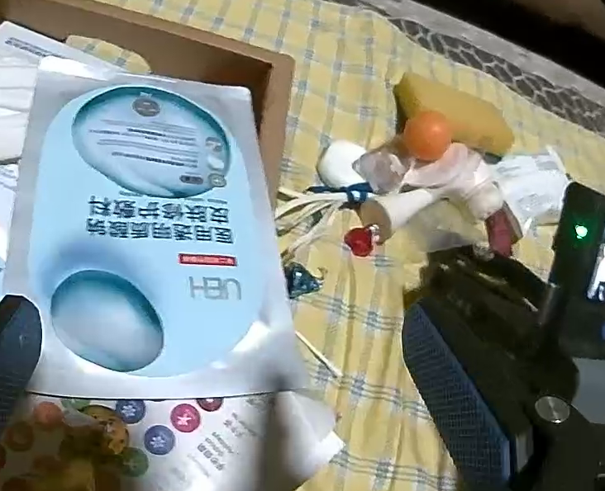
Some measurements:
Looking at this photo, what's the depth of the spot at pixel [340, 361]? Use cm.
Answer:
30.9 cm.
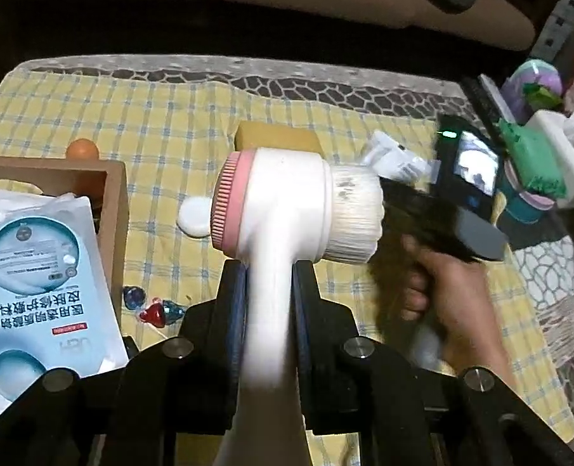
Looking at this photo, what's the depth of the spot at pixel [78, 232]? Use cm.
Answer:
26.2 cm.
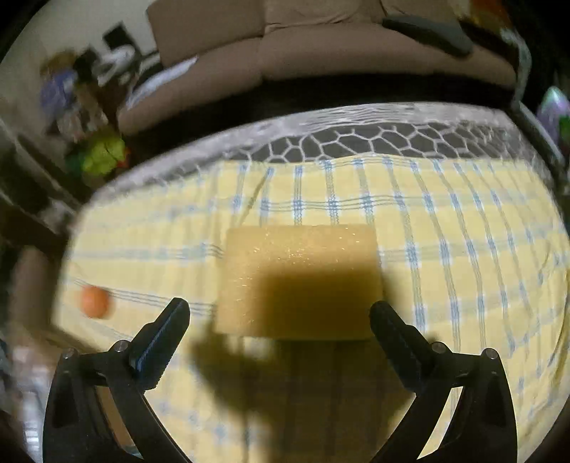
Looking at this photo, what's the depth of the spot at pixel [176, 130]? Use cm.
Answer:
68.7 cm.
